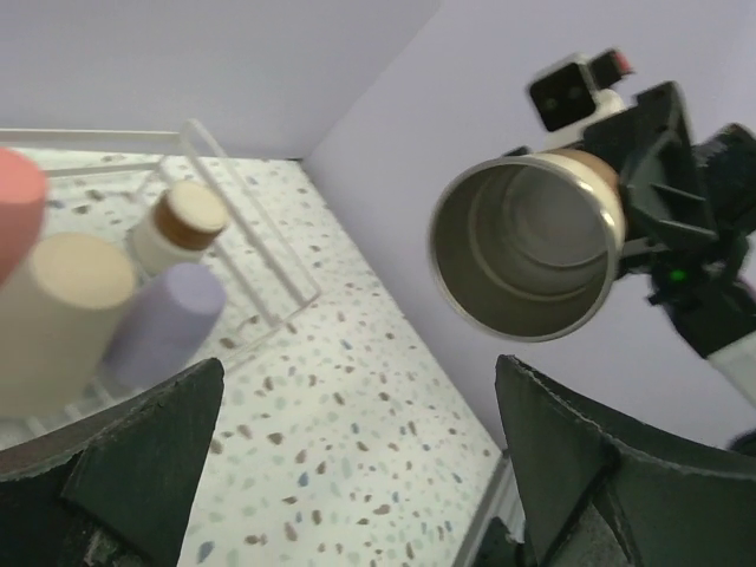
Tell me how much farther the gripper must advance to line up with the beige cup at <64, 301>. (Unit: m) 0.093
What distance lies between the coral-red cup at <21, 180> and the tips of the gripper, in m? 0.311
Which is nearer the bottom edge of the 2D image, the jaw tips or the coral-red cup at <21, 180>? the jaw tips
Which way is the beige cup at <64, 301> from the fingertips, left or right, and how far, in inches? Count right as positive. -7.1
